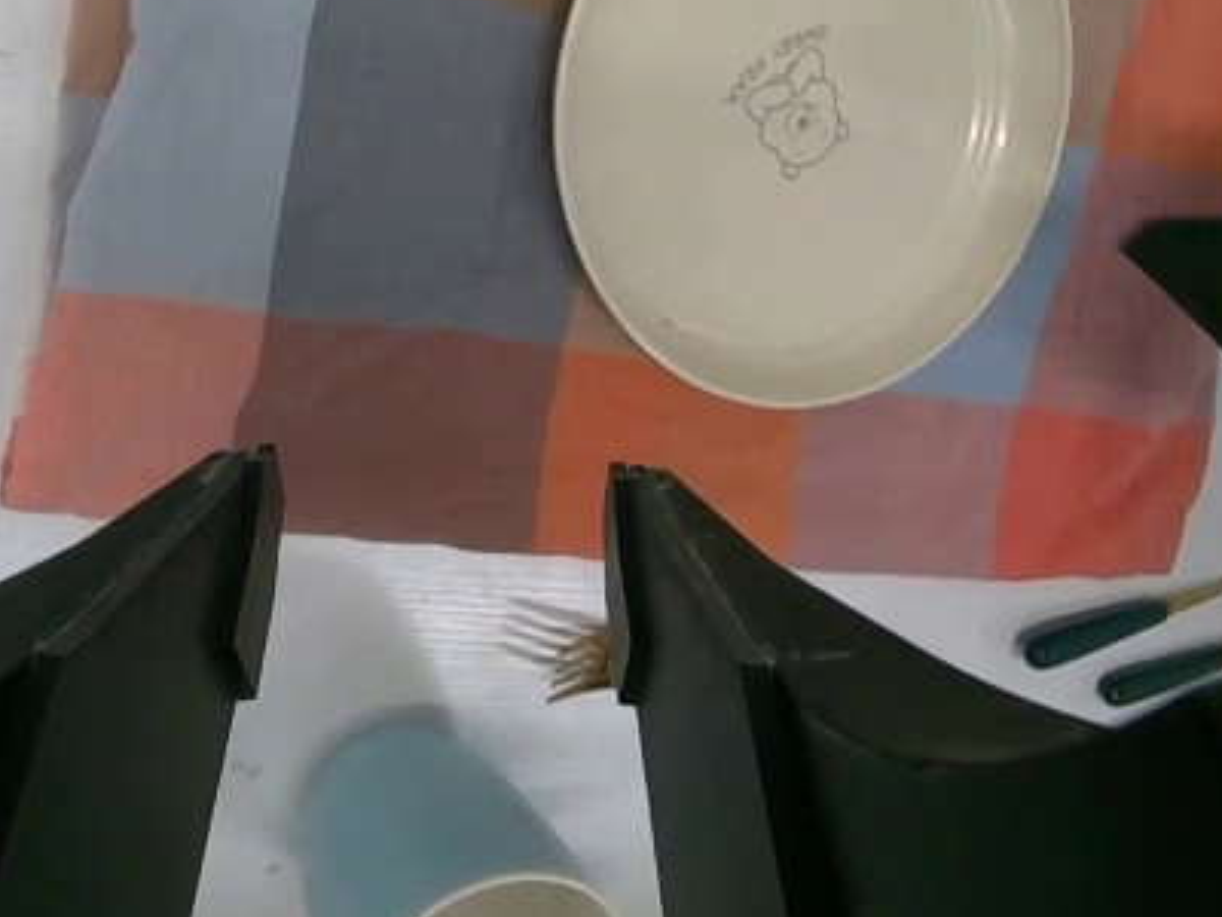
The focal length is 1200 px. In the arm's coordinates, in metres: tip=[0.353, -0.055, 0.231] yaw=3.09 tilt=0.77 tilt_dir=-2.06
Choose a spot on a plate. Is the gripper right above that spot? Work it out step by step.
Plate: pixel (817, 96)
Spot straight below the gripper: (181, 273)
Gap right in the picture ~ 0.212 m
Gap up in the picture ~ 0.051 m
Picture right, in the arm's axes = (cos(yaw), sin(yaw)) = (cos(3.09), sin(3.09)) = (-0.999, 0.052)
Picture up, in the arm's axes = (-sin(yaw), cos(yaw)) = (-0.052, -0.999)
Move = gap right * picture right + gap up * picture up = 0.212 * (-0.999, 0.052) + 0.051 * (-0.052, -0.999) = (-0.214, -0.040) m
Target = tip + move = (0.353, -0.055) + (-0.214, -0.040) = (0.139, -0.095) m
Length of the move = sqrt((-0.214)**2 + (-0.040)**2) = 0.218 m
Lined up (within 0.02 m)? 0.218 >= 0.02, so no
